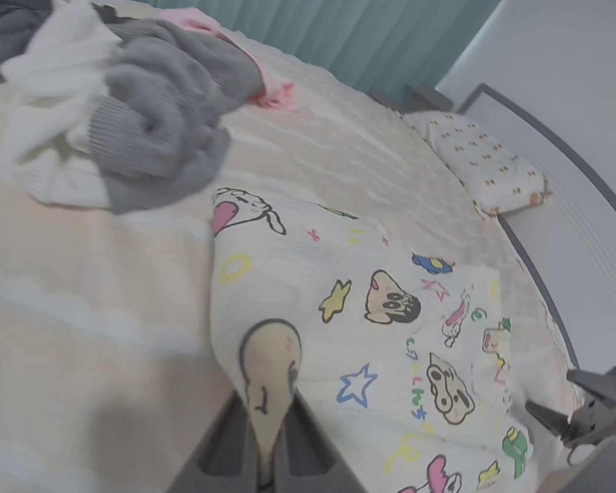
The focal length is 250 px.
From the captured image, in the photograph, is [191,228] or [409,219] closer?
[191,228]

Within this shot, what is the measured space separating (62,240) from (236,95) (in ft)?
0.88

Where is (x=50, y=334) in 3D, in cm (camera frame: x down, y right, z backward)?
(4.2, -11.8, -7.5)

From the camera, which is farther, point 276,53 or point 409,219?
point 276,53

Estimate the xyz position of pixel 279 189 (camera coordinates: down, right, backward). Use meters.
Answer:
(-0.053, -0.025, -0.229)

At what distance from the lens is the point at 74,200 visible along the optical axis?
0.363 ft

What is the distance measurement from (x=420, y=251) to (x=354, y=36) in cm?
141.0

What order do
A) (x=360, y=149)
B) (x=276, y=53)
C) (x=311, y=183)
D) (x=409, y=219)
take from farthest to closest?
(x=276, y=53), (x=360, y=149), (x=409, y=219), (x=311, y=183)

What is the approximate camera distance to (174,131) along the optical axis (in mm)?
130

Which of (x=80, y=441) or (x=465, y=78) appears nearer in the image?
(x=80, y=441)

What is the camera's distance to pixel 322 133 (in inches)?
15.45

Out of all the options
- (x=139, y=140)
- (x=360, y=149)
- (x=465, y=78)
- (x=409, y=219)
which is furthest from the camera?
(x=465, y=78)

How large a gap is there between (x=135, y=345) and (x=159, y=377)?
20 mm

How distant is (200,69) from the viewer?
19.6 cm

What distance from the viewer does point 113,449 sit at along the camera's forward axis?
0.07 meters

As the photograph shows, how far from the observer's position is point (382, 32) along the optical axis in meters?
1.13

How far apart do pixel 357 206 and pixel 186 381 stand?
0.24 metres

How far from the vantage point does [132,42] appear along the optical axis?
14.7 cm

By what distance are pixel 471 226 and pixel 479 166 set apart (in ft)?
1.50

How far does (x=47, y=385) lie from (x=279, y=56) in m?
1.03

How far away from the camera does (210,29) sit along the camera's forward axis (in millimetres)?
284

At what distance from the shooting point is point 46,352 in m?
0.07

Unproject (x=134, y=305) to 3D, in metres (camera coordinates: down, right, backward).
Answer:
(0.031, -0.089, -0.109)
